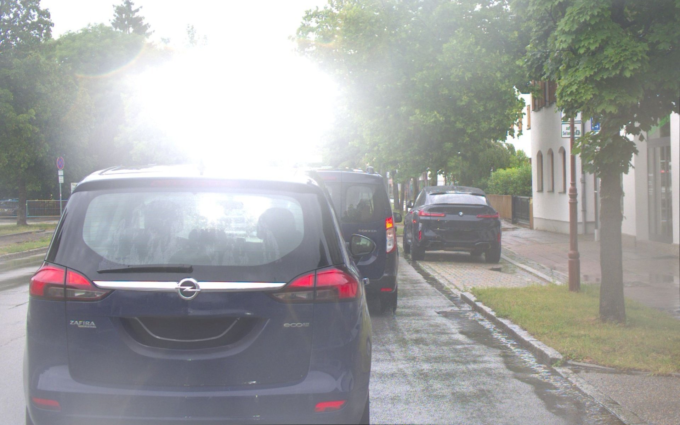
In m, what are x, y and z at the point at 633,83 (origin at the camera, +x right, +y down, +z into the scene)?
(2.75, -1.15, 11.28)

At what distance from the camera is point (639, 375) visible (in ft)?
32.5

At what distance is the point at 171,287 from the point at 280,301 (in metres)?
0.52

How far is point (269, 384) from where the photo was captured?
18.7ft

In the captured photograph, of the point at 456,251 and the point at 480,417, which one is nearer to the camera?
the point at 480,417

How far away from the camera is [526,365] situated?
10.6 m

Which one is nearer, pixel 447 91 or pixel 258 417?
pixel 258 417

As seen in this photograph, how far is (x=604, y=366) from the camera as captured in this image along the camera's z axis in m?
10.3

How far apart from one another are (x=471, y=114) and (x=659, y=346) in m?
26.9

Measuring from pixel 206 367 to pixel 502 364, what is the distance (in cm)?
543

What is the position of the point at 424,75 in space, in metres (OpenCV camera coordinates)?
(2.74, -4.15, 38.33)

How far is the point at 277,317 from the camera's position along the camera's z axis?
5.76 meters

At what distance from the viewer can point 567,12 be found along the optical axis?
12726 mm

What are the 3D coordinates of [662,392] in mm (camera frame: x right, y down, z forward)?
(2462, 1387, 9185)

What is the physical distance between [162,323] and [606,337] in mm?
6920

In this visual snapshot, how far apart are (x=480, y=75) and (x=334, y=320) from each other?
3051 cm

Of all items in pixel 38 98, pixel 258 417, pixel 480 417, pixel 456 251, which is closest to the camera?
pixel 258 417

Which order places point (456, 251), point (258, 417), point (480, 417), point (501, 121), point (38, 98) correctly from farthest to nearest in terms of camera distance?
1. point (38, 98)
2. point (501, 121)
3. point (456, 251)
4. point (480, 417)
5. point (258, 417)

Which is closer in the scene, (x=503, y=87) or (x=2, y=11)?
(x=503, y=87)

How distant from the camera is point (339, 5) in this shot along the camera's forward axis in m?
43.3

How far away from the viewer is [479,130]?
36828mm

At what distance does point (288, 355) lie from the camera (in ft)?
19.0

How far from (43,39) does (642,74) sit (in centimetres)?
3327
